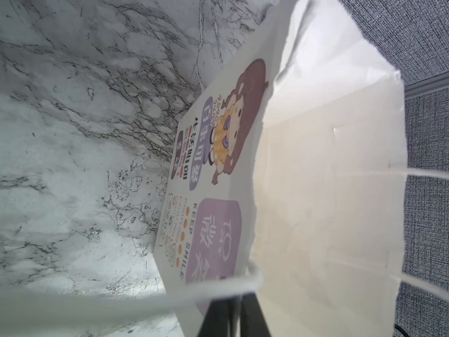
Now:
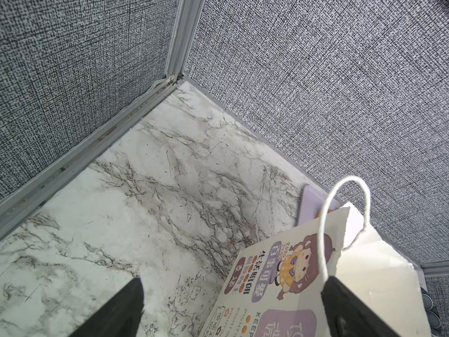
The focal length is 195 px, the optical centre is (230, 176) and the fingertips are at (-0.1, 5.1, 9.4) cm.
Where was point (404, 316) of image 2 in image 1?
[376, 149]
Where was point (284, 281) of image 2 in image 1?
[218, 157]
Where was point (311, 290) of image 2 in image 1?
[239, 169]
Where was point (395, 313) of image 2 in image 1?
[366, 147]
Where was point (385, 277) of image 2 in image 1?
[358, 102]
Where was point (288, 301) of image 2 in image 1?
[221, 186]
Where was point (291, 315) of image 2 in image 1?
[224, 207]
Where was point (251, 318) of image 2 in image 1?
[189, 211]
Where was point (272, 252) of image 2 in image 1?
[204, 117]
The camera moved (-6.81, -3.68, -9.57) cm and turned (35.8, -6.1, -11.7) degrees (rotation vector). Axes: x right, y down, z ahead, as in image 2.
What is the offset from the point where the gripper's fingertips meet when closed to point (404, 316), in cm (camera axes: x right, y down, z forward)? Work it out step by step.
In image 1: (376, 149)
Lens distortion: small, but non-square pixels can throw off triangulation
Depth by eye ≈ 21.8 cm
Right of the camera ≈ 19.6 cm
Down from the camera ≈ 14.7 cm
Offset = (right, down, depth) − fingertips = (19.6, 14.7, 21.8) − (-0.1, 5.1, 9.4) = (19.7, 9.6, 12.4) cm
If I closed now, would that point be between the fingertips? no
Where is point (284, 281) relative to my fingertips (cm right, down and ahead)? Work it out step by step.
In image 1: (218, 157)
Lens distortion: small
With the camera's turn undone = (218, 157) rotated by (-35.8, 6.1, 11.7) degrees = (230, 289)
Disparity in x = 230 − 284 = -54 px
Pixels from centre = 230 − 230 = 0 px
Depth = (focal length × move right − pixels from centre × move ahead) / disparity = (195 × (-6.81) − 0 × (-9.57)) / (-54) = (-1327.95 − 0) / (-54) = -1327.95 / (-54) = 24.6 cm
Right of the camera ≈ 6.8 cm
Down from the camera ≈ 12.4 cm
Offset = (right, down, depth) − fingertips = (6.8, 12.4, 24.6) − (-0.1, 5.1, 9.4) = (6.9, 7.3, 15.2) cm
If I closed now, would that point be between the fingertips? no
